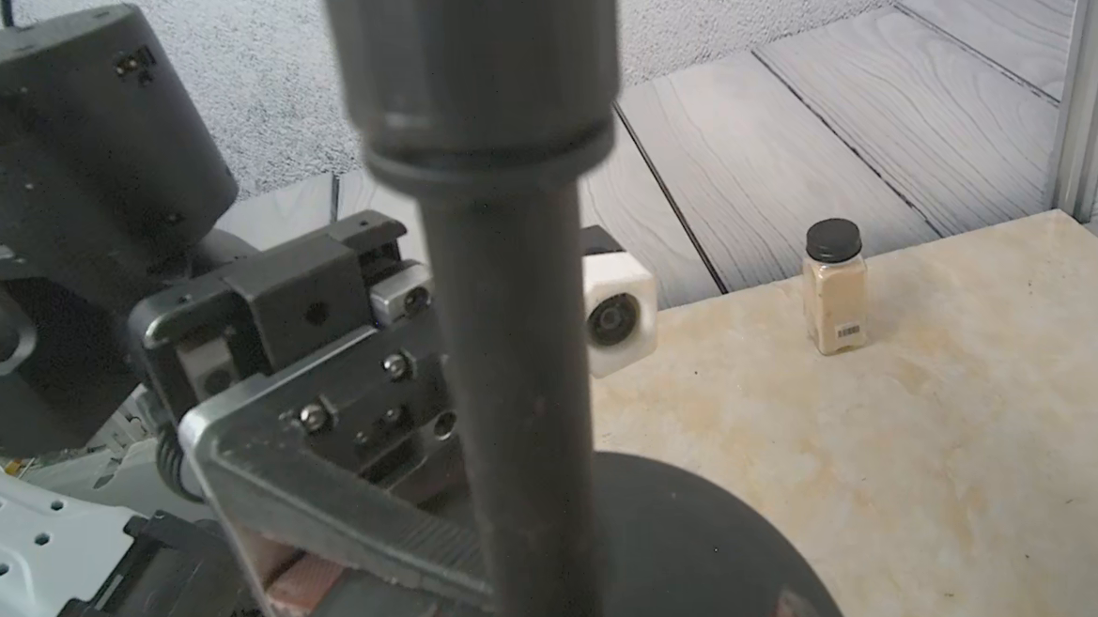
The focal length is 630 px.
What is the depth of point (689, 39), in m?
0.537
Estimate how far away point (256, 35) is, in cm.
49.5
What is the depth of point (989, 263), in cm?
60.0
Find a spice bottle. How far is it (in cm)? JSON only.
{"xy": [832, 243], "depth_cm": 51.3}
